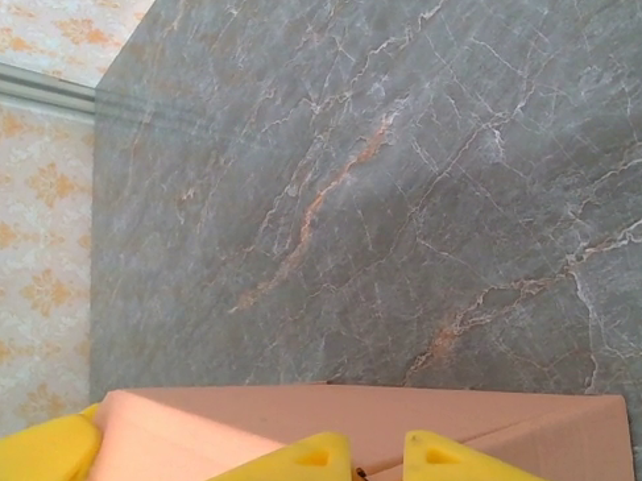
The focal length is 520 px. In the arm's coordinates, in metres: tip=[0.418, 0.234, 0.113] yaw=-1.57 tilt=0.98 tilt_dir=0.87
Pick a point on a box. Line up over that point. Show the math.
Box: at (216, 418)
Going straight down, the gripper lands at: (522, 423)
Error right in the image: about -0.063 m
Error up in the image: about -0.002 m
Image right, in the arm's axes = (cos(yaw), sin(yaw)) = (cos(-1.57), sin(-1.57)) = (0.001, -1.000)
Image up, in the arm's axes = (-sin(yaw), cos(yaw)) = (1.000, 0.001)
Move = error right * image right + error up * image up = -0.063 * (0.001, -1.000) + (-0.002) * (1.000, 0.001) = (-0.002, 0.063) m
New position = tip + move = (0.418, 0.234) + (-0.002, 0.063) = (0.416, 0.297) m
Distance to move = sqrt((-0.002)^2 + 0.063^2) = 0.063 m
Lined up before moving (within 0.02 m)? 0.063 >= 0.02, so no
